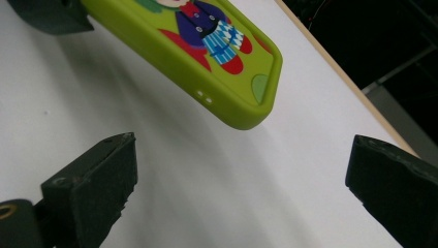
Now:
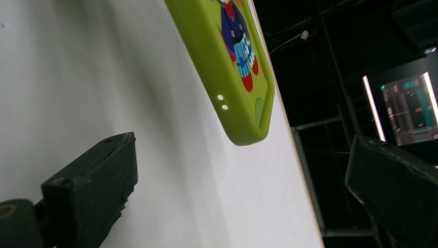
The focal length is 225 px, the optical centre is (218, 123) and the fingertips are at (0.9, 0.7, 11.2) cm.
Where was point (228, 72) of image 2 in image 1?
[194, 69]
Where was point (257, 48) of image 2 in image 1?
[246, 25]
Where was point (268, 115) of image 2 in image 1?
[272, 87]
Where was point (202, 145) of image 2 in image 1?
[241, 134]
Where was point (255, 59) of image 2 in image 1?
[245, 38]
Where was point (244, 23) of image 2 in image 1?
[218, 11]
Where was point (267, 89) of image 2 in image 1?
[272, 61]
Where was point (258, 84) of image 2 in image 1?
[254, 61]
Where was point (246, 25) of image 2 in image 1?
[222, 11]
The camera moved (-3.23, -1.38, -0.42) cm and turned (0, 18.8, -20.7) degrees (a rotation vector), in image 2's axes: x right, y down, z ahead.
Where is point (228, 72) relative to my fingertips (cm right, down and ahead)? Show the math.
Same point in image 1: (194, 69)
Lens distortion: small
Corrected for the turn = (194, 69) rotated by (0, -18.8, 20.7) degrees = (139, 45)
Shift in x = 139 − 228 = -89 px
Pixels from centre = 139 − 218 = -79 px
Depth = (focal length × move right − pixels from centre × move ahead) ÷ shift = (225 × (-3.23) − (-79) × (-0.42)) ÷ (-89) = (-726.75 − 33.18) ÷ (-89) = -759.93 ÷ (-89) = 8.5 cm
Right of the camera = (x − centre x) × depth ÷ focal length = (228 − 218) × 8.5 ÷ 225 = 0.4 cm
Down from the camera = (y − centre y) × depth ÷ focal length = (72 − 123) × 8.5 ÷ 225 = -1.9 cm
From the fingertips = (right, down, depth) − fingertips = (0.4, -1.9, 8.5) − (0.9, 0.7, 11.2) = (-0.5, -2.6, -2.7) cm
Would closing now pinch that exact spot? no
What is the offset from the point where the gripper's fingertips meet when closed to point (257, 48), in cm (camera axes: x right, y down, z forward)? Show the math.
Same point in image 1: (246, 25)
Lens distortion: small
Corrected for the turn = (246, 25) rotated by (0, -18.8, 20.7) degrees = (206, 29)
Shift in x = 206 − 257 = -51 px
Pixels from centre = 206 − 218 = -12 px
Depth = (focal length × move right − pixels from centre × move ahead) ÷ shift = (225 × (-3.23) − (-12) × (-0.42)) ÷ (-51) = (-726.75 − 5.04) ÷ (-51) = -731.79 ÷ (-51) = 14.3 cm
Right of the camera = (x − centre x) × depth ÷ focal length = (257 − 218) × 14.3 ÷ 225 = 2.5 cm
Down from the camera = (y − centre y) × depth ÷ focal length = (48 − 123) × 14.3 ÷ 225 = -4.8 cm
From the fingertips = (right, down, depth) − fingertips = (2.5, -4.8, 14.3) − (0.9, 0.7, 11.2) = (1.6, -5.5, 3.1) cm
Would closing now pinch that exact spot? no
